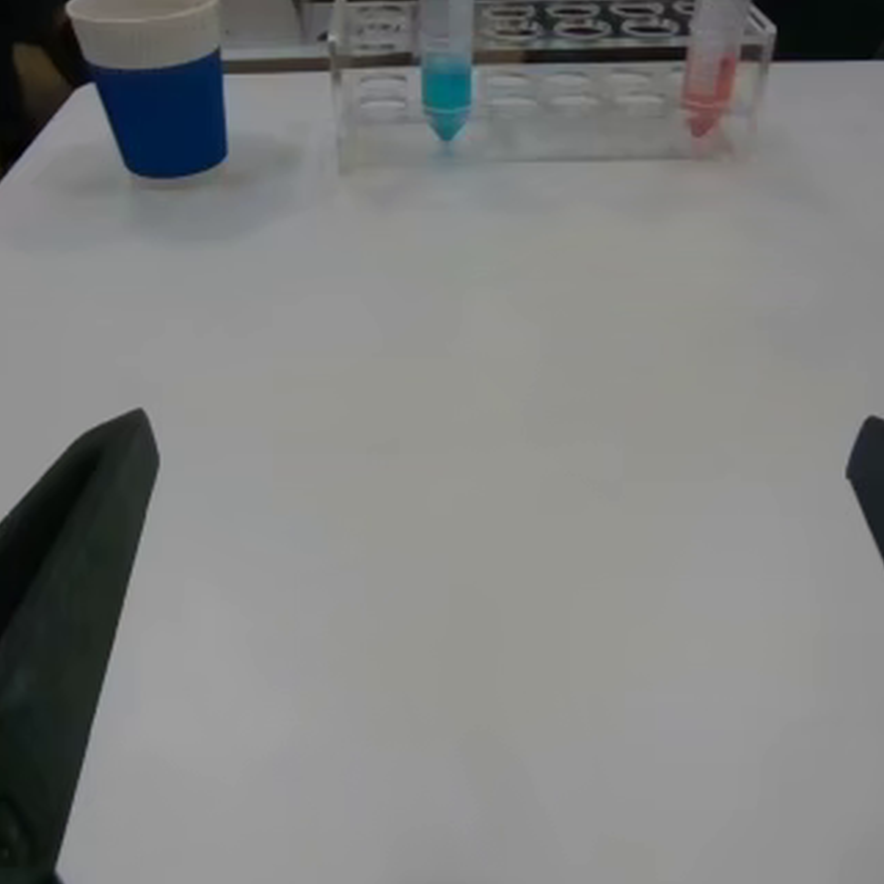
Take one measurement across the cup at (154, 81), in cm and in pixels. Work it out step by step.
Actual size ≈ 6.3 cm
Edges: (98, 84), (222, 78)
Apparent size = sqrt((222 - 98)^2 + (84 - 78)^2) = 124 px
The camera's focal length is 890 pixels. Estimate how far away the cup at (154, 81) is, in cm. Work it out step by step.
Depth = focal length * actual size / apparent size = 890 * 6.3 / 124 = 45.2 cm
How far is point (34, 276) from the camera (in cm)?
43.1
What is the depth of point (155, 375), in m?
0.37
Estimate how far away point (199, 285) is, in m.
0.42
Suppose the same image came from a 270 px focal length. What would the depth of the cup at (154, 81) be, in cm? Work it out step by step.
Depth = focal length * actual size / apparent size = 270 * 6.3 / 124 = 13.7 cm
